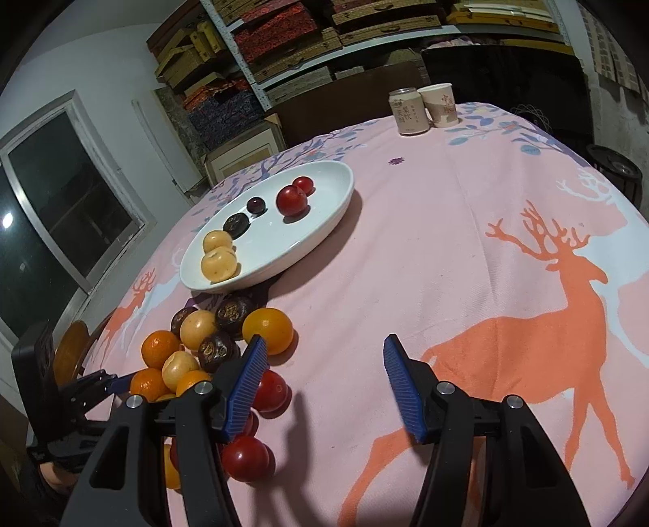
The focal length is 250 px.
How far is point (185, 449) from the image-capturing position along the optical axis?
0.05 m

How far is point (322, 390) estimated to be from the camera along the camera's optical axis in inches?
5.80

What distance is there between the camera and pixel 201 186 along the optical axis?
1548 millimetres

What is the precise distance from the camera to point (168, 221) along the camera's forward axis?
132.7 cm

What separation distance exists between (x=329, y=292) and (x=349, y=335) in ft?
0.16

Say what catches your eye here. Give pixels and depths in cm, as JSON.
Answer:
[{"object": "can", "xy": [409, 111], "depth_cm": 36.7}, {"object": "paper cup", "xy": [441, 104], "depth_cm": 34.7}]

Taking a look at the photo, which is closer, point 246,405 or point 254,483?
point 246,405

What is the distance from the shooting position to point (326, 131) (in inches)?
47.98

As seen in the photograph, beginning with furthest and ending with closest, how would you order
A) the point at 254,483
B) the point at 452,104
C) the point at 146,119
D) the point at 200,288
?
the point at 146,119 → the point at 452,104 → the point at 200,288 → the point at 254,483

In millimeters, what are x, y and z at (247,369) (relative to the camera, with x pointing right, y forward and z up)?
(-32, 91, -37)

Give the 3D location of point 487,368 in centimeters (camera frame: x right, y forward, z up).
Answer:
(8.9, 11.1, -5.1)

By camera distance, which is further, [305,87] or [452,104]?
[305,87]

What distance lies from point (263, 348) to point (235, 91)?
1880mm

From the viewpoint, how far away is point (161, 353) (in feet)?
0.64

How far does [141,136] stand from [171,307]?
1.53 metres

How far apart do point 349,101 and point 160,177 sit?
122.7cm

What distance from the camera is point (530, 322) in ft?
0.38

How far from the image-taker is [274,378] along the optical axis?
14.5 centimetres
